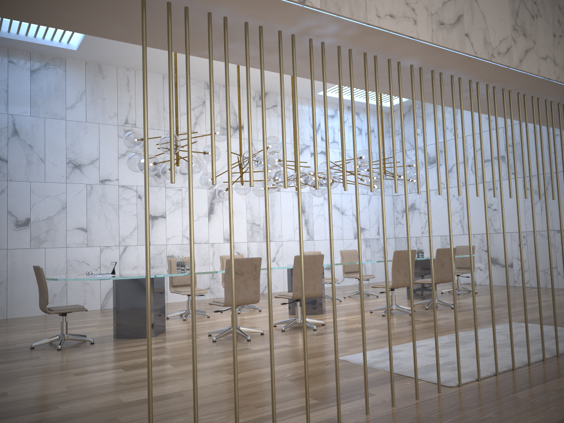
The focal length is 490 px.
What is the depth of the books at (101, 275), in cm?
609.0
